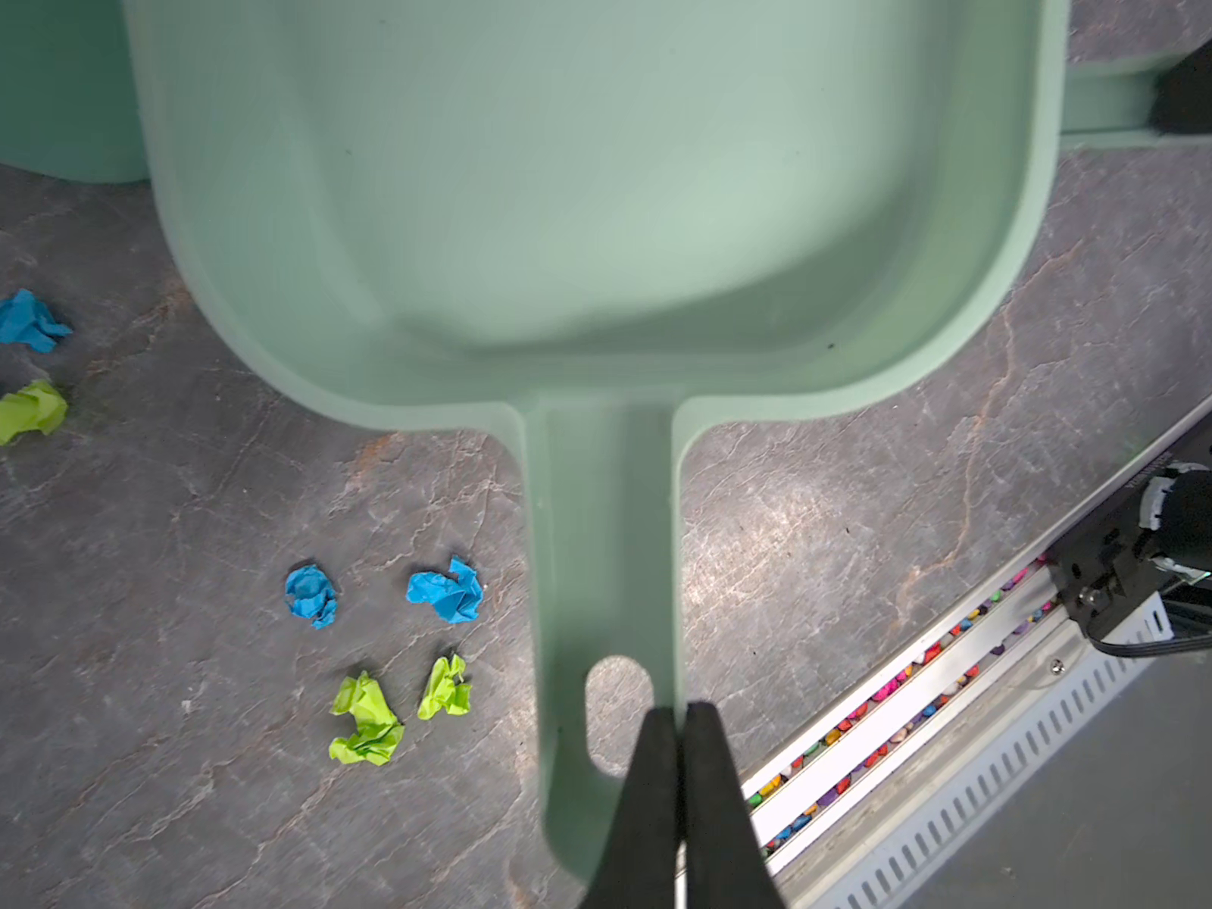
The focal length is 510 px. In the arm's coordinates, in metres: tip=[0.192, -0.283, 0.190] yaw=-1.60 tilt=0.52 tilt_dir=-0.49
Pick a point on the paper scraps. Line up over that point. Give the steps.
Paper scraps: pixel (446, 590)
Spot straight below the gripper: (580, 551)
Error right in the picture ≈ -0.065 m
Error up in the picture ≈ -0.014 m
Picture right, in the arm's axes = (cos(yaw), sin(yaw)) = (cos(-1.60), sin(-1.60)) = (-0.029, -1.000)
Picture up, in the arm's axes = (-sin(yaw), cos(yaw)) = (1.000, -0.029)
Move = error right * picture right + error up * picture up = -0.065 * (-0.029, -1.000) + (-0.014) * (1.000, -0.029) = (-0.012, 0.065) m
New position = tip + move = (0.192, -0.283) + (-0.012, 0.065) = (0.180, -0.218) m
Length of the move = sqrt((-0.012)^2 + 0.065^2) = 0.066 m
Already lined up (within 0.02 m)? 0.066 >= 0.02, so no
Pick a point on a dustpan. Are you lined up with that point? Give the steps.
Dustpan: pixel (603, 197)
Spot straight below the gripper: (580, 551)
Error right in the picture ≈ -0.009 m (measured in the arm's xy plane; from this camera angle, the point appears right of the landing spot)
Error up in the picture ≈ 0.099 m
Picture right, in the arm's axes = (cos(yaw), sin(yaw)) = (cos(-1.60), sin(-1.60)) = (-0.029, -1.000)
Picture up, in the arm's axes = (-sin(yaw), cos(yaw)) = (1.000, -0.029)
Move = error right * picture right + error up * picture up = -0.009 * (-0.029, -1.000) + 0.099 * (1.000, -0.029) = (0.099, 0.006) m
New position = tip + move = (0.192, -0.283) + (0.099, 0.006) = (0.291, -0.277) m
Length of the move = sqrt(0.099^2 + 0.006^2) = 0.099 m
Lined up (within 0.02 m)? 0.099 >= 0.02, so no
